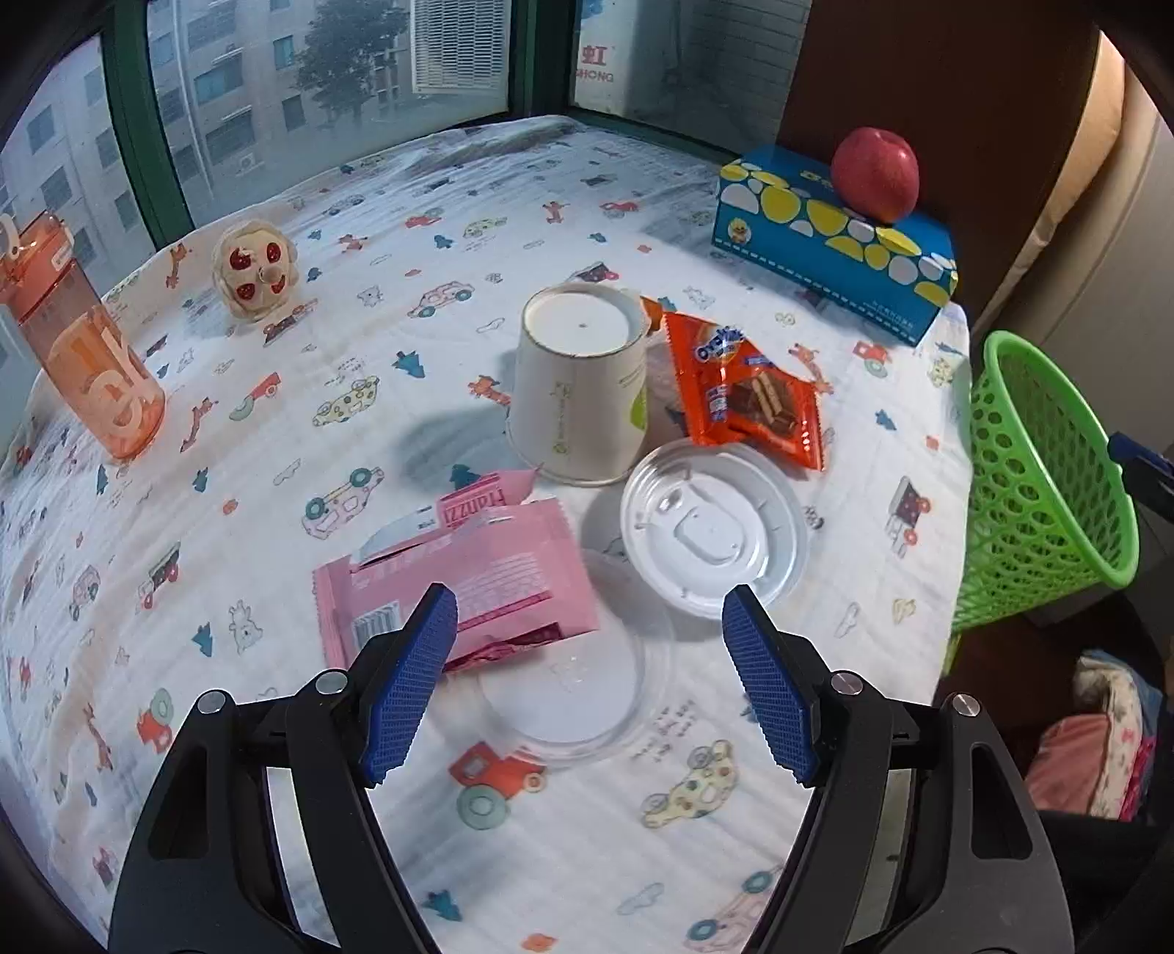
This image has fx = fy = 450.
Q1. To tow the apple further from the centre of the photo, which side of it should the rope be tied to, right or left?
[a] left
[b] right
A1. [b]

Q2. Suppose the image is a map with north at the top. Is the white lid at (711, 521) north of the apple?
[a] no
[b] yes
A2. [a]

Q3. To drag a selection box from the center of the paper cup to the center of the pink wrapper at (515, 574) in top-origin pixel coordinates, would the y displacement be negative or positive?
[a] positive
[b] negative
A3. [a]

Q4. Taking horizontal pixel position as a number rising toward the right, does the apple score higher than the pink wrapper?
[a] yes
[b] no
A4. [a]

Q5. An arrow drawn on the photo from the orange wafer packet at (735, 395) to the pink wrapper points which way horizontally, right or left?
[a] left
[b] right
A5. [a]

